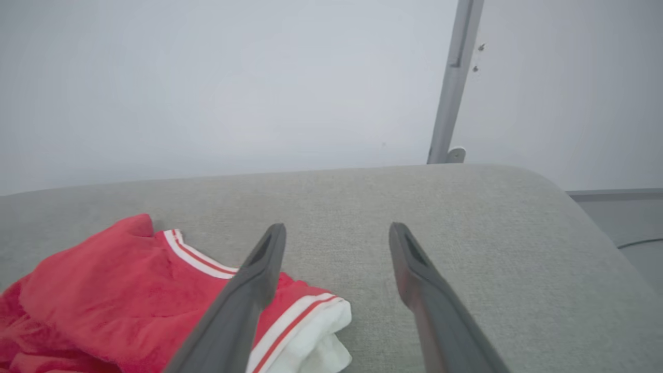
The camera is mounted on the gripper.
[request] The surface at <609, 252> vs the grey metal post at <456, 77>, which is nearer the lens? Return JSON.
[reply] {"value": "surface at <609, 252>"}
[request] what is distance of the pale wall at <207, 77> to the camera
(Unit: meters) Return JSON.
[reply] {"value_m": 0.469}
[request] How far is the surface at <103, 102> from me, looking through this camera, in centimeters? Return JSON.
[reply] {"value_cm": 48.9}
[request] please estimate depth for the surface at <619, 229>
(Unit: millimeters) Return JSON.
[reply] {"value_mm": 762}
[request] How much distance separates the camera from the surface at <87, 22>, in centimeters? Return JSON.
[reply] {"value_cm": 40.3}
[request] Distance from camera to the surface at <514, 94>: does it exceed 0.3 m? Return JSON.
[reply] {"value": true}
